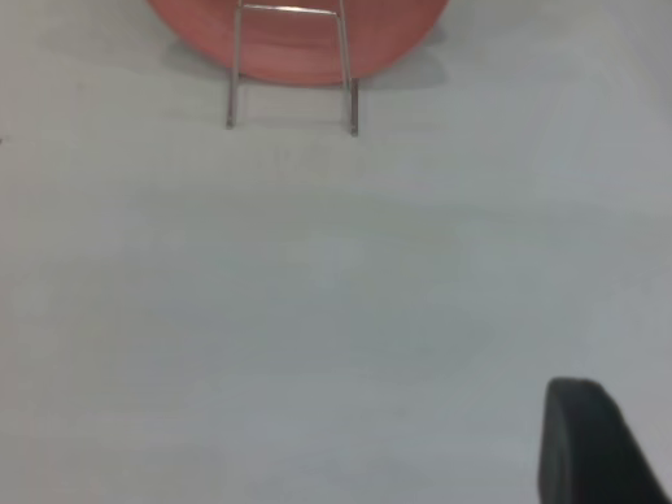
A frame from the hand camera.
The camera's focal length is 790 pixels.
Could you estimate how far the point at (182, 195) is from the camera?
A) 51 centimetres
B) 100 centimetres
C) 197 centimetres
A)
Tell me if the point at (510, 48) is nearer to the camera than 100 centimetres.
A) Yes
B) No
A)
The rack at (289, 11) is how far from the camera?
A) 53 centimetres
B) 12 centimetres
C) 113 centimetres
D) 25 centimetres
A)
